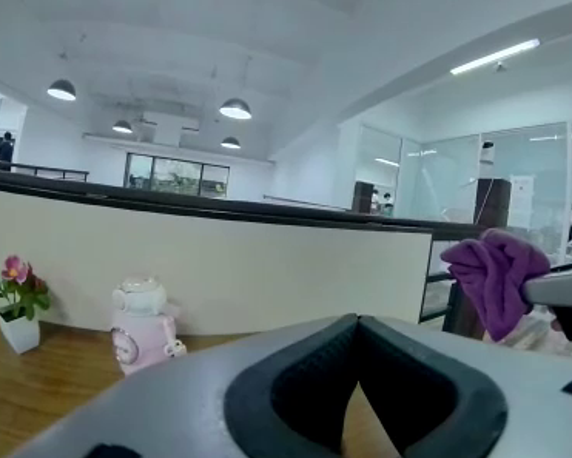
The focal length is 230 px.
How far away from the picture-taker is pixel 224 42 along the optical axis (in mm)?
3154

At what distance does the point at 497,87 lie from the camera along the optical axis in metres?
1.974

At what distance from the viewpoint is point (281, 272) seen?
1.757ft

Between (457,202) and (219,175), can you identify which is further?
(219,175)

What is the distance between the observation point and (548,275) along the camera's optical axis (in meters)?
0.123

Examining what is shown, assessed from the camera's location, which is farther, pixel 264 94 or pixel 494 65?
pixel 264 94

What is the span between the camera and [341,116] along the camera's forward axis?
284.2cm

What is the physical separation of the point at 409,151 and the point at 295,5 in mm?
3058

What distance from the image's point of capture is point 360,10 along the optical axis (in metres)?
2.154

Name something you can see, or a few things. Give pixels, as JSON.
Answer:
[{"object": "cream partition", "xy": [87, 262]}]

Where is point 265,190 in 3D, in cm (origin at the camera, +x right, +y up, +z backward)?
(-49.2, 91.1, -558.2)

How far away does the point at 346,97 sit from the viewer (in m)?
2.484

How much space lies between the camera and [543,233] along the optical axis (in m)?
1.649

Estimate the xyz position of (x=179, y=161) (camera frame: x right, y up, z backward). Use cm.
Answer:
(-254.9, 152.3, -534.7)

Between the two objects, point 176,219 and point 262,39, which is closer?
point 176,219

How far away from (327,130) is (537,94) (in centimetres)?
315.6

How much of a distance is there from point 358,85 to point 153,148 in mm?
4989

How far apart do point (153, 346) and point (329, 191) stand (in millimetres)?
3197
